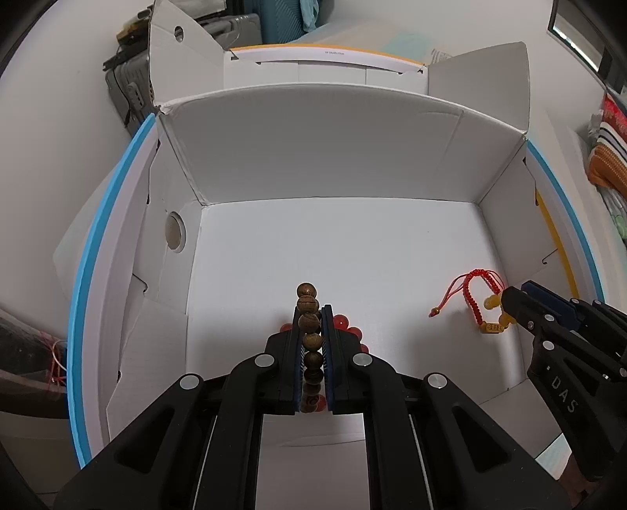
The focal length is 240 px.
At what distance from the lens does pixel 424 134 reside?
6.55 inches

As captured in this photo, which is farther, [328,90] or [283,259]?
[283,259]

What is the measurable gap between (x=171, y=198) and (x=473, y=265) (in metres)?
0.288

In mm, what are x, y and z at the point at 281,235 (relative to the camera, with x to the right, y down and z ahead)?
(-27, -21, 217)

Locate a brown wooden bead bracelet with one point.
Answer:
[307, 303]

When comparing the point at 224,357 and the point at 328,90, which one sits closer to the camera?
the point at 328,90

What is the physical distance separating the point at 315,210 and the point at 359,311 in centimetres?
10.3

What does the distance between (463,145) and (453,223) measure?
0.090 metres

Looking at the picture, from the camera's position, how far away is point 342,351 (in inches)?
3.20

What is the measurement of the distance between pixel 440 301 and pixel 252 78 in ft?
1.279

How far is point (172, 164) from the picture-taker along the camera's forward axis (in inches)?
6.26

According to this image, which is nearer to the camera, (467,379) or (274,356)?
(274,356)

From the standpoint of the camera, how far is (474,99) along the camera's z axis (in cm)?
20.9

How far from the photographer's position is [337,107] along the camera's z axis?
0.482ft

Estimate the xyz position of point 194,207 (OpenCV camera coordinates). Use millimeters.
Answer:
(-112, -48, 208)

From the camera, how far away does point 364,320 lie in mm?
186

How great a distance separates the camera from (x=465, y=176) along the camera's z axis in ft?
0.682

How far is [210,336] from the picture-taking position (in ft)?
0.580
